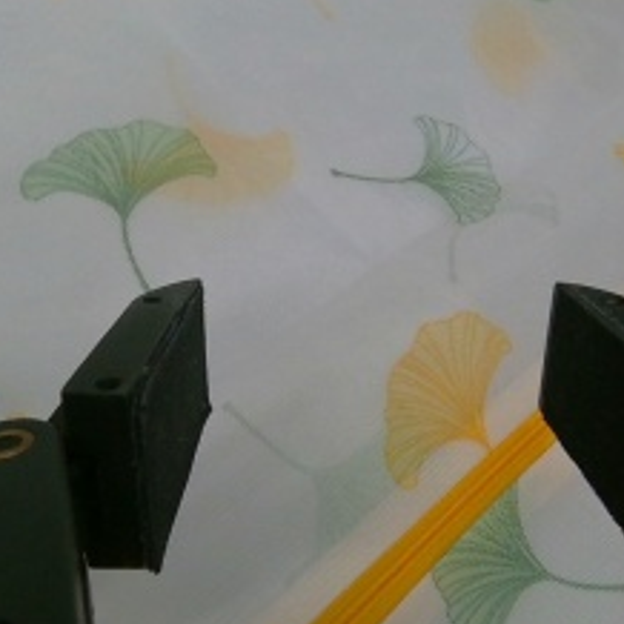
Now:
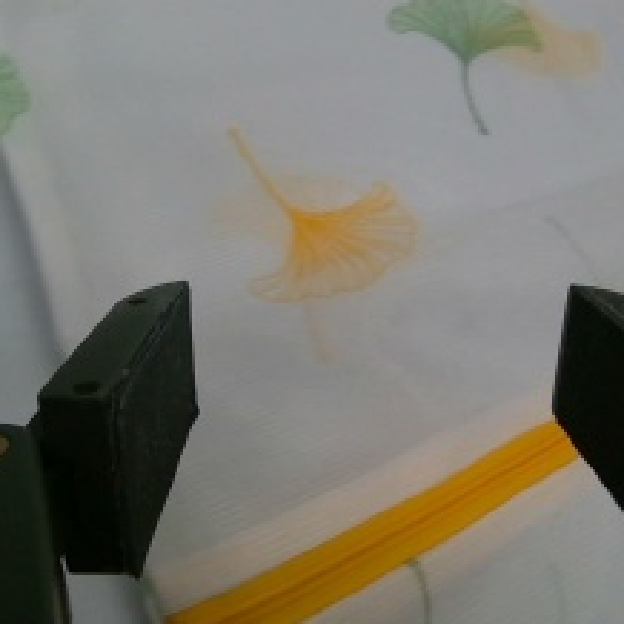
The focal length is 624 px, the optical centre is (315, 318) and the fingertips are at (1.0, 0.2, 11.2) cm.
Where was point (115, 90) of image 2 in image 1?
out of view
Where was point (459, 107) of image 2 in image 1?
[119, 272]
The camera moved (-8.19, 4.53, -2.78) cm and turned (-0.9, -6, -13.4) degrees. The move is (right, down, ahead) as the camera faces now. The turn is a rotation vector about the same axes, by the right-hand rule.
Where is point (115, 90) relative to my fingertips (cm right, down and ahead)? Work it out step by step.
Same point in image 1: out of view, so can't triangulate
Depth by eye ≈ 18.7 cm
Right of the camera = (x - centre x) * depth / focal length = (115 - 315) * 18.7 / 624 = -6.0 cm
Down from the camera = (y - centre y) * depth / focal length = (90 - 318) * 18.7 / 624 = -6.8 cm
Offset = (right, down, depth) - fingertips = (-6.0, -6.8, 18.7) - (1.0, 0.2, 11.2) = (-7.0, -7.0, 7.5) cm
Between the fingers? no
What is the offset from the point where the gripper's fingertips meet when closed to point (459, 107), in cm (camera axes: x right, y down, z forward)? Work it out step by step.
Same point in image 1: (119, 272)
Lens distortion: small
Corrected for the turn = (119, 272) rotated by (0.9, 6, 13.4) degrees = (204, 228)
Shift in x = 204 - 459 = -255 px
Pixels from centre = 204 - 315 = -111 px
Depth = (focal length * move right - pixels from centre * move ahead) / shift = (624 * (-8.19) - (-111) * (-2.78)) / (-255) = (-5110.56 - 308.58) / (-255) = -5419.14 / (-255) = 21.3 cm
Right of the camera = (x - centre x) * depth / focal length = (459 - 315) * 21.3 / 624 = 4.9 cm
Down from the camera = (y - centre y) * depth / focal length = (107 - 318) * 21.3 / 624 = -7.2 cm
Offset = (right, down, depth) - fingertips = (4.9, -7.2, 21.3) - (1.0, 0.2, 11.2) = (3.9, -7.4, 10.1) cm
Between the fingers? no
